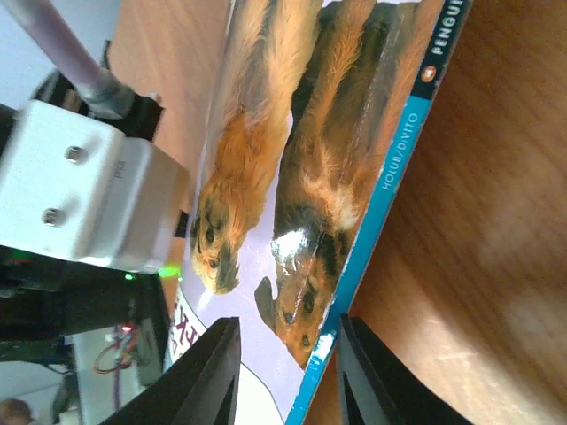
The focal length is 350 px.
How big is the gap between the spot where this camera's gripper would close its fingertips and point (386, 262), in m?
0.041

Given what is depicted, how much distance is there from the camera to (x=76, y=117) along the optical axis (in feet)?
0.358

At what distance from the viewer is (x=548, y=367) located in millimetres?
80

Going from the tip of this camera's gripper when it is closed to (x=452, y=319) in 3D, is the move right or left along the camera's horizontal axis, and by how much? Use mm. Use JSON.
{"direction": "right", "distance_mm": 46}

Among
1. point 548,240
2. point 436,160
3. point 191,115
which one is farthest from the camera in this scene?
point 191,115

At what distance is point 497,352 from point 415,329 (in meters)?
0.023

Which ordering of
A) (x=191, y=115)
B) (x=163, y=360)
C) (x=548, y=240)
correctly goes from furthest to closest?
(x=163, y=360) > (x=191, y=115) > (x=548, y=240)

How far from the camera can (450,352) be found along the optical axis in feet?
0.321

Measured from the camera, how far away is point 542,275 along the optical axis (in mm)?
80

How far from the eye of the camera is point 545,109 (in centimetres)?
7.9

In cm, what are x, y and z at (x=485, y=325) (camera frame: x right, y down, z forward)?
(5.3, 3.0, 9.1)

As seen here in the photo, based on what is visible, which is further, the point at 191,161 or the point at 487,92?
the point at 191,161

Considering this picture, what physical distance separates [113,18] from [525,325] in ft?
1.616

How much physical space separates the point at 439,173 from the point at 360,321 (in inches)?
1.90

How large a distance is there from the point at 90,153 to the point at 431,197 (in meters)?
0.102

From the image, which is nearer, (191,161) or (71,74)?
(71,74)

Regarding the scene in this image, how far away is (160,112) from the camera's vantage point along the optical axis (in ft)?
0.399

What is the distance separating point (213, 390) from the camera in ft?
0.224

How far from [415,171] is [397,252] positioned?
2.6cm

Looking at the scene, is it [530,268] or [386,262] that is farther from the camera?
[386,262]

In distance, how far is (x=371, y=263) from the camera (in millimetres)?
119

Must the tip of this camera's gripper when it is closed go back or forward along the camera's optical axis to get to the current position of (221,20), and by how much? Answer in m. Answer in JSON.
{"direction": "forward", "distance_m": 0.100}

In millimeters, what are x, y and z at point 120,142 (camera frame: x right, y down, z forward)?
(-50, -21, 105)

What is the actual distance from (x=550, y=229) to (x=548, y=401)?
0.131 feet

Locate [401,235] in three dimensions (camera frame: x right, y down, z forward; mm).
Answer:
(37, 7, 110)

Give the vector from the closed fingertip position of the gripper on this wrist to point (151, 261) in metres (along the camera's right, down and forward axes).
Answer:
(-0.046, -0.017, 0.022)

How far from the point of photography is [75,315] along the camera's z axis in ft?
0.890
